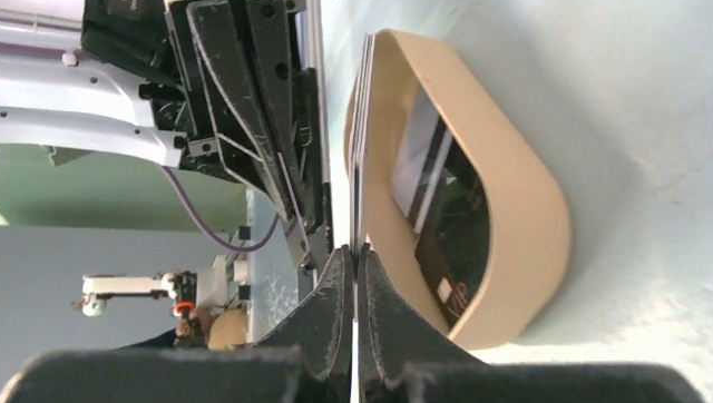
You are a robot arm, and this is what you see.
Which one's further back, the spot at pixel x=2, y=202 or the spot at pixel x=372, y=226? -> the spot at pixel x=2, y=202
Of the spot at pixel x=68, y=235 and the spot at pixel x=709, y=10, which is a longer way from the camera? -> the spot at pixel x=68, y=235
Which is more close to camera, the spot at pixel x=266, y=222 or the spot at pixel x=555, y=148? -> the spot at pixel x=555, y=148
